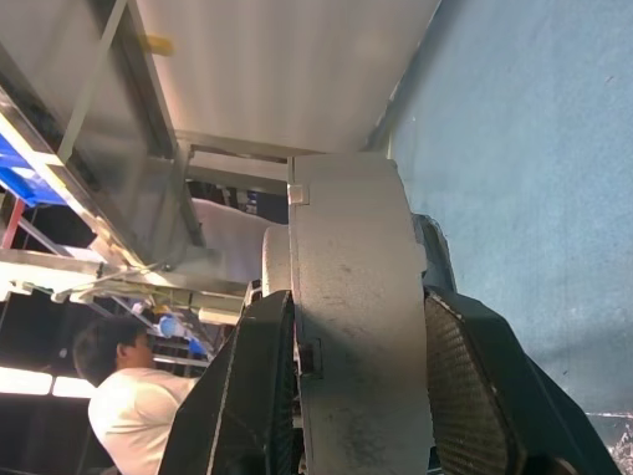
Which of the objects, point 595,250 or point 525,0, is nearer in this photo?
point 595,250

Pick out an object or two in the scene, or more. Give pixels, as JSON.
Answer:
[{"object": "white shirt", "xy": [133, 404]}]

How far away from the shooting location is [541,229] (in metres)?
0.339

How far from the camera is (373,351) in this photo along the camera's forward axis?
0.090m

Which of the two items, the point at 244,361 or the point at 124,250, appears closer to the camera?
the point at 244,361

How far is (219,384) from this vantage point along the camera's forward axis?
0.069 meters

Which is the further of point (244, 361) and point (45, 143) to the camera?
point (45, 143)

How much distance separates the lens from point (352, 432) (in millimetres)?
91

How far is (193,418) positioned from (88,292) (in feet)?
3.291

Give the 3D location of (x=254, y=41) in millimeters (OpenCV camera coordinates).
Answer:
(-104, -328, 823)

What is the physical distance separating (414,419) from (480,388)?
0.089ft

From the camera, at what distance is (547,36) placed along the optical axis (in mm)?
371

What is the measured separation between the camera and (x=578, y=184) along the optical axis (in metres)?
0.302

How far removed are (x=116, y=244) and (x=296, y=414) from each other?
78.1cm

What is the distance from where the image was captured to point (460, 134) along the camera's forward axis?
535 millimetres

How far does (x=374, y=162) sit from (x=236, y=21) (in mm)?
762

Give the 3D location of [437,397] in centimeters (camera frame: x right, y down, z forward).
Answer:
(2.1, 2.8, 8.5)

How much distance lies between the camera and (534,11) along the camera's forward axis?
1.317ft
